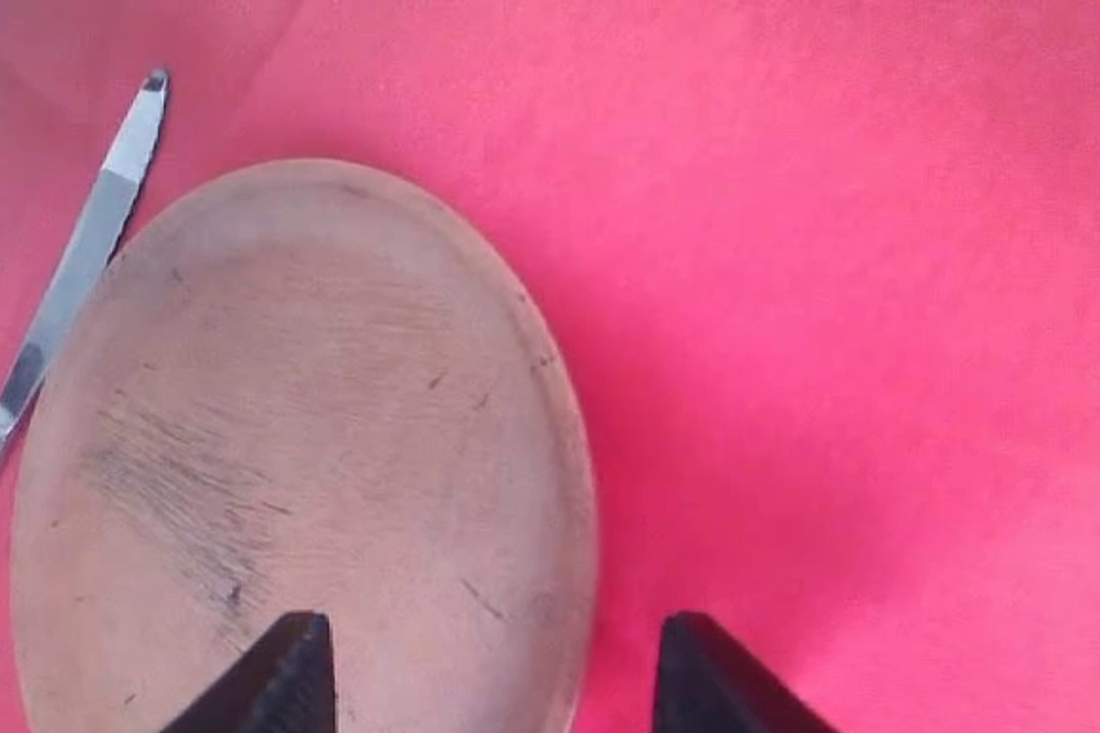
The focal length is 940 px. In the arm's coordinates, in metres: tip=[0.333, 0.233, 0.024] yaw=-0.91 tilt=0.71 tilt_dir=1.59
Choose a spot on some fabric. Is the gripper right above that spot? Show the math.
Fabric: at (802, 227)
Going straight down, the gripper lands at: (589, 655)
Gap right in the picture ≈ 0.027 m
Gap up in the picture ≈ 0.064 m
Picture right, in the arm's axes = (cos(yaw), sin(yaw)) = (cos(-0.91), sin(-0.91)) = (0.614, -0.790)
Picture up, in the arm's axes = (-sin(yaw), cos(yaw)) = (0.790, 0.614)
Move = gap right × picture right + gap up × picture up = 0.027 × (0.614, -0.790) + 0.064 × (0.790, 0.614) = (0.067, 0.018) m
Goal = tip + move = (0.333, 0.233) + (0.067, 0.018) = (0.400, 0.251) m
Length of the move = √(0.067² + 0.018²) = 0.069 m
Lined up (within 0.02 m)? 0.069 ≥ 0.02, so no
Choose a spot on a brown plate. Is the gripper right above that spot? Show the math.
Brown plate: at (307, 408)
Going straight down, the gripper lands at: (589, 655)
Gap right in the picture ≈ -0.067 m
Gap up in the picture ≈ 0.038 m
Picture right, in the arm's axes = (cos(yaw), sin(yaw)) = (cos(-0.91), sin(-0.91)) = (0.614, -0.790)
Picture up, in the arm's axes = (-sin(yaw), cos(yaw)) = (0.790, 0.614)
Move = gap right × picture right + gap up × picture up = -0.067 × (0.614, -0.790) + 0.038 × (0.790, 0.614) = (-0.011, 0.076) m
Goal = tip + move = (0.333, 0.233) + (-0.011, 0.076) = (0.322, 0.309) m
Length of the move = √((-0.011)² + 0.076²) = 0.077 m
Lined up (within 0.02 m)? 0.077 ≥ 0.02, so no
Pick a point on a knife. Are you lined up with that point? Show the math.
Knife: at (117, 189)
Going straight down, the gripper lands at: (589, 655)
Gap right in the picture ≈ -0.139 m
Gap up in the picture ≈ 0.093 m
Picture right, in the arm's axes = (cos(yaw), sin(yaw)) = (cos(-0.91), sin(-0.91)) = (0.614, -0.790)
Picture up, in the arm's axes = (-sin(yaw), cos(yaw)) = (0.790, 0.614)
Move = gap right × picture right + gap up × picture up = -0.139 × (0.614, -0.790) + 0.093 × (0.790, 0.614) = (-0.012, 0.167) m
Goal = tip + move = (0.333, 0.233) + (-0.012, 0.167) = (0.321, 0.400) m
Length of the move = √((-0.012)² + 0.167²) = 0.167 m
Lined up (within 0.02 m)? 0.167 ≥ 0.02, so no
